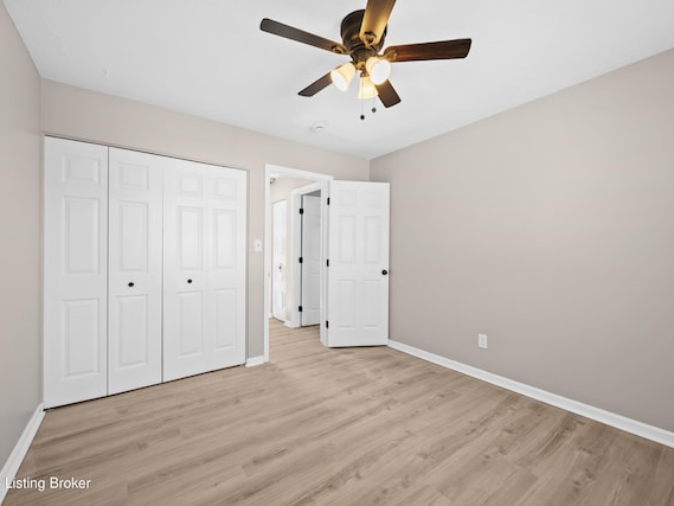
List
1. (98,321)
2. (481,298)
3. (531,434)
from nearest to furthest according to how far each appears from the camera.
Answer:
(531,434), (98,321), (481,298)

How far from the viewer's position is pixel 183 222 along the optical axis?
114 inches

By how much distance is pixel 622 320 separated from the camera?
7.04 feet

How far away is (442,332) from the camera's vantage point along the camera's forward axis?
335 cm

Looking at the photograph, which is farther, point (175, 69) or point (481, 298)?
point (481, 298)

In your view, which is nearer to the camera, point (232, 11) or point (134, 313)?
point (232, 11)

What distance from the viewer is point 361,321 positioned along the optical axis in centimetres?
391

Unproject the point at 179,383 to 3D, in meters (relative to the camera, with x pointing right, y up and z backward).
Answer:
(-1.50, -1.24, -2.79)

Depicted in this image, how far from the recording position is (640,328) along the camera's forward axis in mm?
2073

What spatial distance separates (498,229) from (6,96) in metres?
3.70

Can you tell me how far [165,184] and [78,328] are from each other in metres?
1.43

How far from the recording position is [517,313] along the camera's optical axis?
272cm

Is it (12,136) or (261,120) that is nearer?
(12,136)

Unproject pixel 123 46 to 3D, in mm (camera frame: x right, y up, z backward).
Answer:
(-1434, 1387, -1967)

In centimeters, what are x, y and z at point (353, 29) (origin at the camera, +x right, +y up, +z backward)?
(9, 124, -162)

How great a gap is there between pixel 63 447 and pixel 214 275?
1.64m

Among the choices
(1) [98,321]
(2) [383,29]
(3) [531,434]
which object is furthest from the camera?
(1) [98,321]

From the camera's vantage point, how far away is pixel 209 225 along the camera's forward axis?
303 centimetres

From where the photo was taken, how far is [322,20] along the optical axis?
1.72 meters

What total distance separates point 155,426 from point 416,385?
7.12 ft

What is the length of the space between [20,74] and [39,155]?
62 cm

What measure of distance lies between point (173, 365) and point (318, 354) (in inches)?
61.1

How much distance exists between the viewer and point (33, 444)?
1.89 metres
